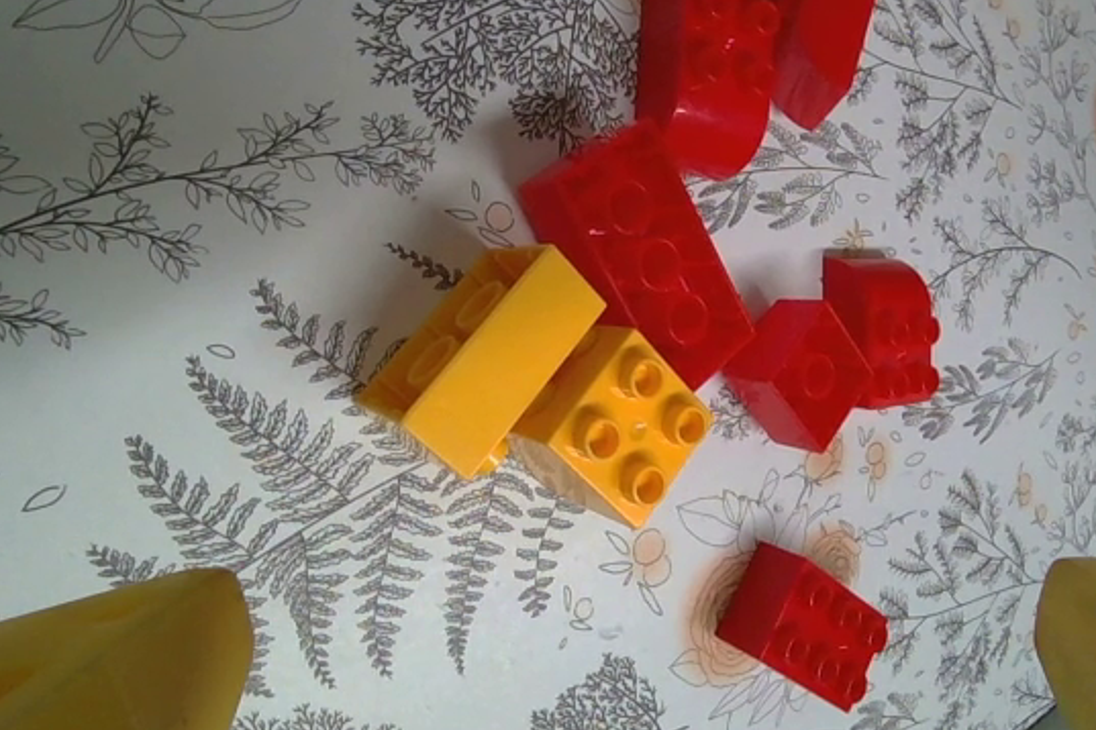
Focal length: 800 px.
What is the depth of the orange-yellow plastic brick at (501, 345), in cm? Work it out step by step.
Real size ≈ 4.7 cm
Endpoints: (419, 439), (572, 267)
Apparent size = √((572 - 419)² + (439 - 267)²) = 230 px
Depth = focal length × real size / apparent size = 800 × 4.7 / 230 = 16.3 cm
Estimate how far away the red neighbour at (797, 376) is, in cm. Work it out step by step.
Real size ≈ 3.8 cm
Endpoints: (762, 427), (838, 318)
Apparent size = √((838 - 762)² + (427 - 318)²) = 133 px
Depth = focal length × real size / apparent size = 800 × 3.8 / 133 = 22.9 cm
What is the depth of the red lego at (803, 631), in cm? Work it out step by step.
Real size ≈ 3.0 cm
Endpoints: (780, 671), (834, 580)
Apparent size = √((834 - 780)² + (671 - 580)²) = 106 px
Depth = focal length × real size / apparent size = 800 × 3.0 / 106 = 22.6 cm
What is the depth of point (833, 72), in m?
0.21
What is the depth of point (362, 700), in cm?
17.7
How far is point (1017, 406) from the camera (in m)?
0.33
